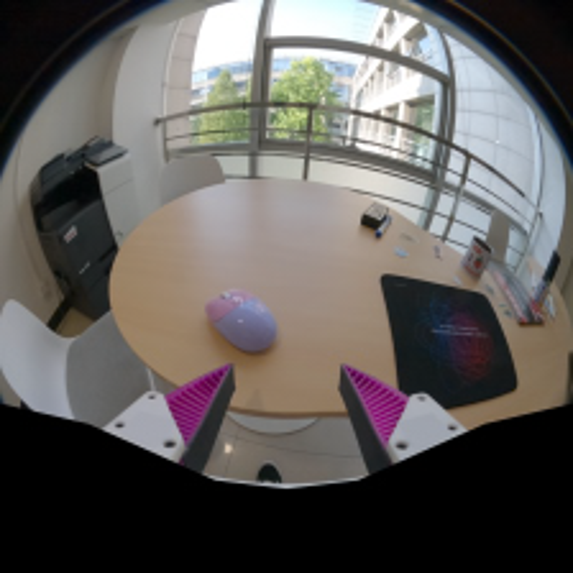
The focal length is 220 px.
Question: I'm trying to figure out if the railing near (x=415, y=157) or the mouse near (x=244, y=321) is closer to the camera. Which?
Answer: the mouse

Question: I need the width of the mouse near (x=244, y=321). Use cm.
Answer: 5.7 cm

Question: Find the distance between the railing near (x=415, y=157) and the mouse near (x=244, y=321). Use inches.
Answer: 70.5 in

